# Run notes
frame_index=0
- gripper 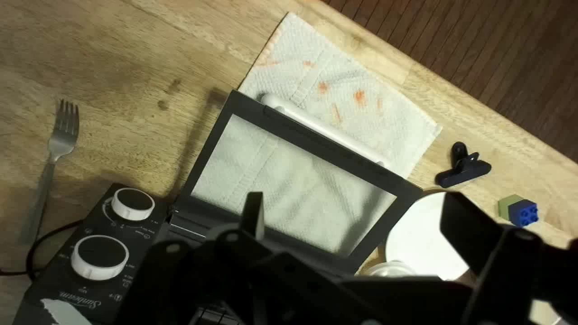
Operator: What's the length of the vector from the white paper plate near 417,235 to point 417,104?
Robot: 206 millimeters
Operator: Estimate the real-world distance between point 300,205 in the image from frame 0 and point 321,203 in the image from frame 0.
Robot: 31 millimeters
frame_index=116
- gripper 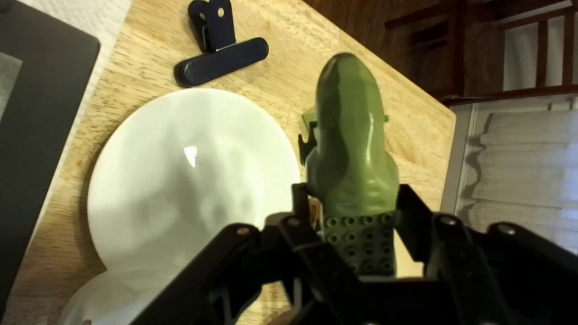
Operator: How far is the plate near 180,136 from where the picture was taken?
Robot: 252 millimeters
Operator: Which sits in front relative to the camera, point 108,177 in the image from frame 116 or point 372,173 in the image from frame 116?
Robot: Point 372,173 in the image from frame 116
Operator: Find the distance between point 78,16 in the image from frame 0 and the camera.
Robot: 365 millimeters
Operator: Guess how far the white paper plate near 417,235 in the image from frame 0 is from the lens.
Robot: 522 millimeters
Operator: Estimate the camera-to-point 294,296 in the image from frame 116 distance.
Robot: 110 millimeters
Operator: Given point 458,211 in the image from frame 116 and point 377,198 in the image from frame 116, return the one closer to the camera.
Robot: Point 377,198 in the image from frame 116
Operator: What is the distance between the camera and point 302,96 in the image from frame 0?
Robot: 431 millimeters
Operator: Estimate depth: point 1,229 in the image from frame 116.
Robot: 171 millimeters
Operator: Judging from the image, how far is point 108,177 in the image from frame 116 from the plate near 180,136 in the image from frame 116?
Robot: 57 millimeters
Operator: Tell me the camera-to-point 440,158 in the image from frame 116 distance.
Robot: 487 millimeters
